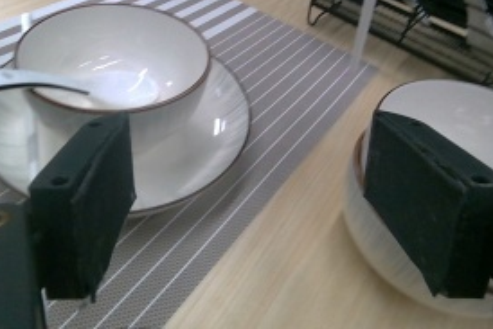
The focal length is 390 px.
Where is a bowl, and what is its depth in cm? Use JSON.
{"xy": [123, 47], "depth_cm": 28.4}
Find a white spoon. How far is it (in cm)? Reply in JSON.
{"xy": [117, 90], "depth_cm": 25.7}
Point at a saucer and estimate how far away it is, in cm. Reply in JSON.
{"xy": [182, 164], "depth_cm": 26.4}
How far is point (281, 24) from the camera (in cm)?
44.2
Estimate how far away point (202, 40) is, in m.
0.26
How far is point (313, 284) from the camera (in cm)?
22.4
